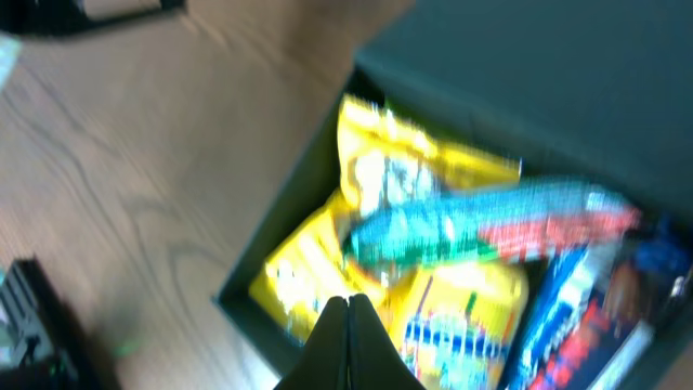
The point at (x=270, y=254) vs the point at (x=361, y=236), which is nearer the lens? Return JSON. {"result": "point at (x=361, y=236)"}
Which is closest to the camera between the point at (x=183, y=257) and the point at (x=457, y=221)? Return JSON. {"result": "point at (x=457, y=221)"}
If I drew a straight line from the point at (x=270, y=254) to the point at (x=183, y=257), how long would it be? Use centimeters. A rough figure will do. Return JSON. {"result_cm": 17}
